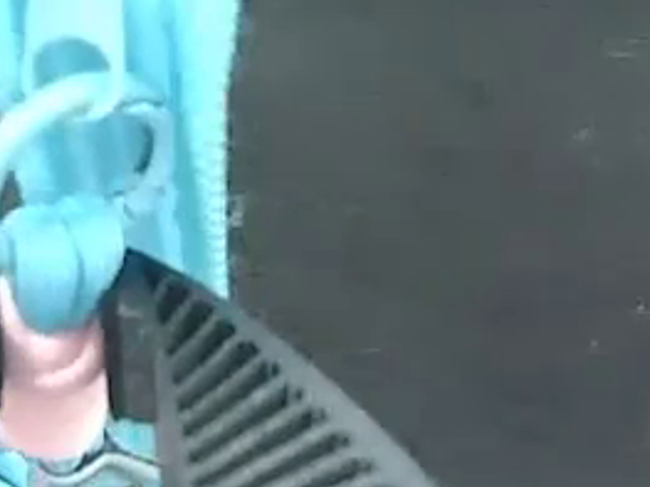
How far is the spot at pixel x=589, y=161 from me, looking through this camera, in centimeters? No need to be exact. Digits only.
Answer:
32
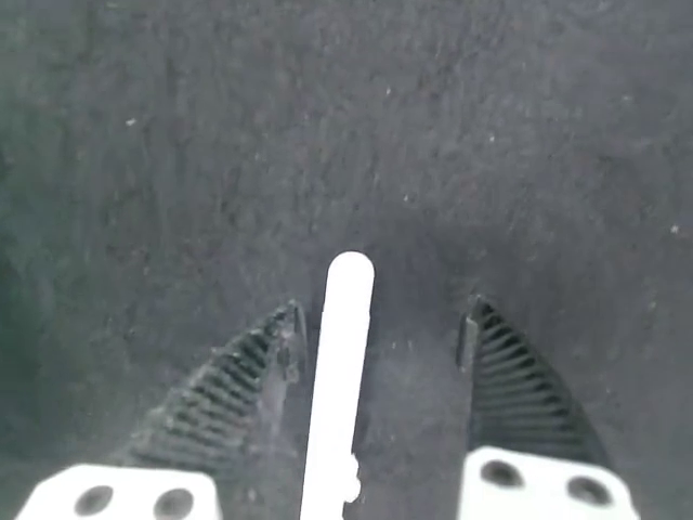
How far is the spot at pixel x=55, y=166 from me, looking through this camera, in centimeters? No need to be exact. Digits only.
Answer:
12
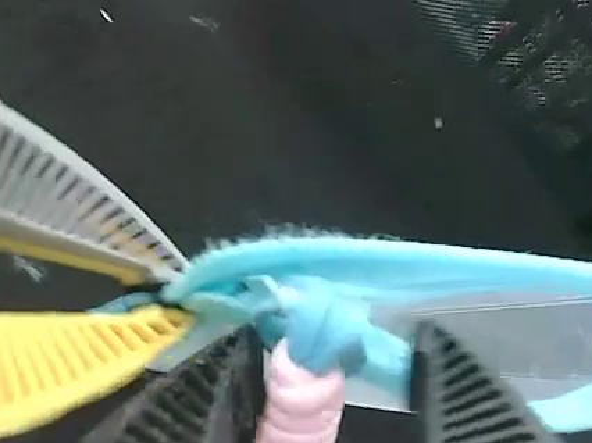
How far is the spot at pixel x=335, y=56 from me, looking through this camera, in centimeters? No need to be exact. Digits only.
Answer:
45
